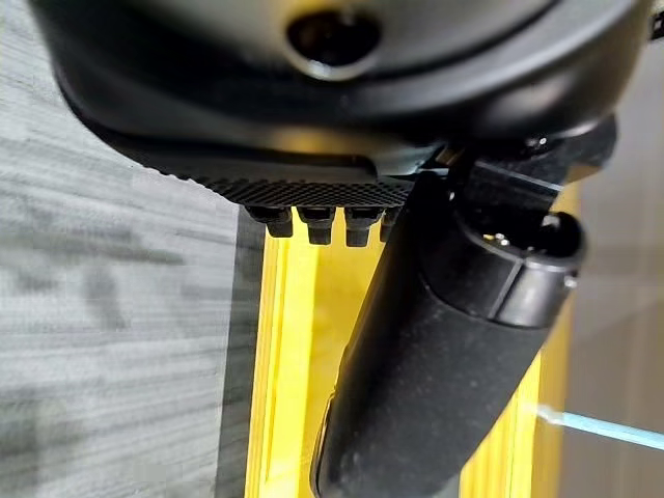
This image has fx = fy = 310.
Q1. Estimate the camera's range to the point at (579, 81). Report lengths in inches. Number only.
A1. 1.8

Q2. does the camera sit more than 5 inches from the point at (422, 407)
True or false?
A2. False

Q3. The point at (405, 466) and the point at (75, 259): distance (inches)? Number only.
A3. 25.7

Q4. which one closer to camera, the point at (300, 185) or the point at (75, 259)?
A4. point at (300, 185)

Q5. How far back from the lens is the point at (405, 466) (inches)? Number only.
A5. 3.3

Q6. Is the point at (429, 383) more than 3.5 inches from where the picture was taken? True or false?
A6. False

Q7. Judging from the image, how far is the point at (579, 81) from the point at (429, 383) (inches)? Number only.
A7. 2.4

